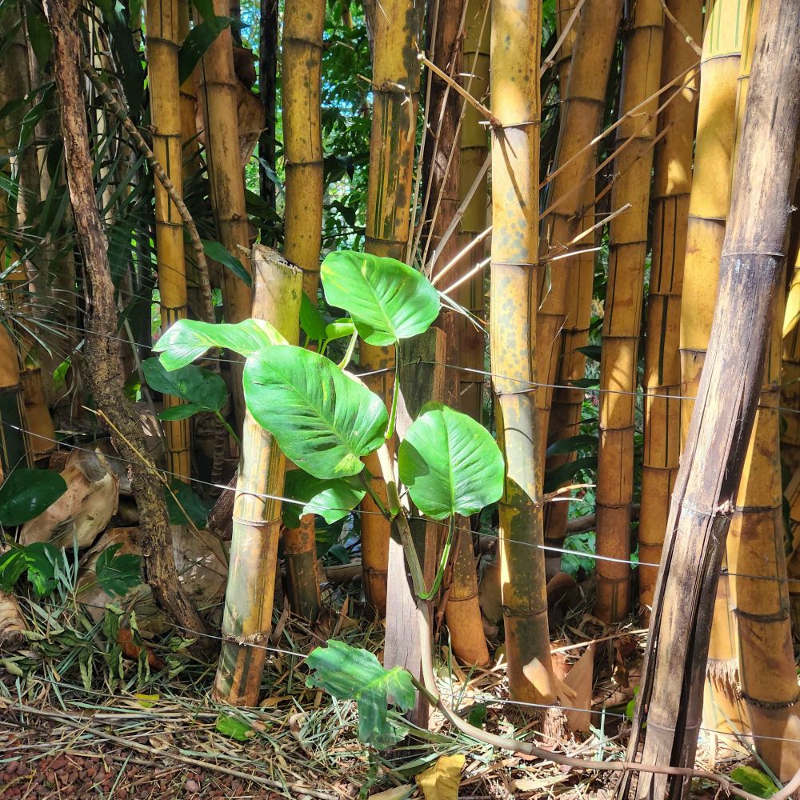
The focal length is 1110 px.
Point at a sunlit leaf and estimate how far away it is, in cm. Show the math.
Position in the image: (362, 688)
Endpoints: (318, 647), (404, 731)
Size in the image = √((404 − 318)² + (731 − 647)²) = 120 px
True size ≈ 20.6 cm
Distance = focal length × true size ÷ size in the image = 1110 × 20.6 ÷ 120 = 190.6 cm
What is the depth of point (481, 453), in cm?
193.6
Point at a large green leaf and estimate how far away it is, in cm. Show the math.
Position in the image: (313, 410)
Endpoints: (249, 358), (370, 452)
Size in the image = √((370 − 249)² + (452 − 358)²) = 153 px
True size ≈ 26.4 cm
Distance = focal length × true size ÷ size in the image = 1110 × 26.4 ÷ 153 = 191.5 cm
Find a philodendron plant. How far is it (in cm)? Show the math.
Position in the image: (354, 430)
Endpoints: (322, 262), (390, 742)
Size in the image = √((390 − 322)² + (742 − 262)²) = 485 px
True size ≈ 84.0 cm
Distance = focal length × true size ÷ size in the image = 1110 × 84.0 ÷ 485 = 192.2 cm
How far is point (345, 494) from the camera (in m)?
1.991
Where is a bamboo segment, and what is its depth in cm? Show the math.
Position in the image: (258, 507)
Endpoints: (238, 703), (278, 255)
Size in the image = √((278 − 238)² + (703 − 255)²) = 450 px
True size ≈ 89.6 cm
Distance = focal length × true size ÷ size in the image = 1110 × 89.6 ÷ 450 = 221.0 cm
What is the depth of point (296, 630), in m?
2.564
